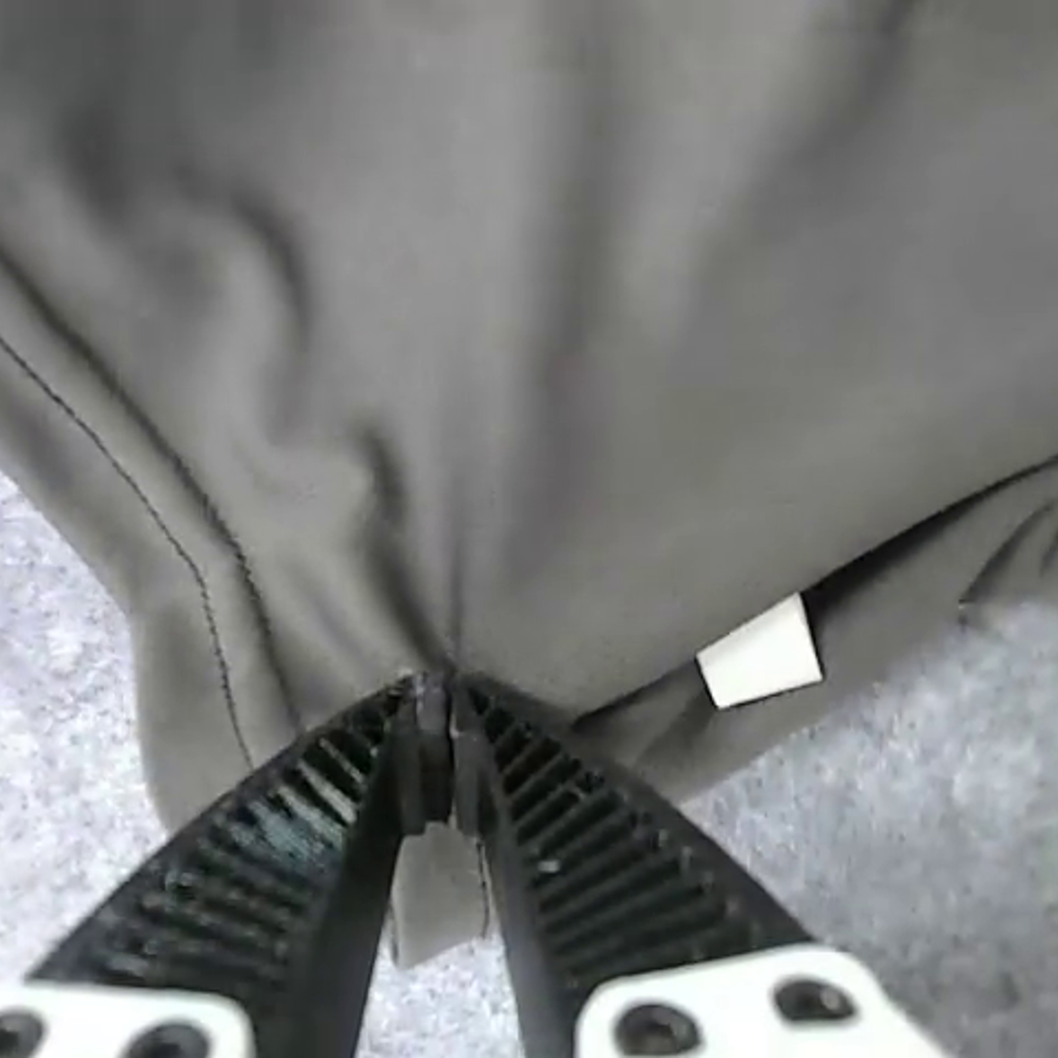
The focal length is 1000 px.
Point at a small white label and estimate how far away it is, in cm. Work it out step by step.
Position in the image: (761, 653)
Edges: (699, 671), (811, 637)
Span in pixels = √((811 - 699)² + (671 - 637)²) = 117 px
Real span ≈ 1.5 cm
Depth = focal length × real span / span in pixels = 1000 × 1.5 / 117 = 12.8 cm
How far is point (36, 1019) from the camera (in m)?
0.071
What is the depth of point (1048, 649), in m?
0.141
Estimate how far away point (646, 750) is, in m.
0.138
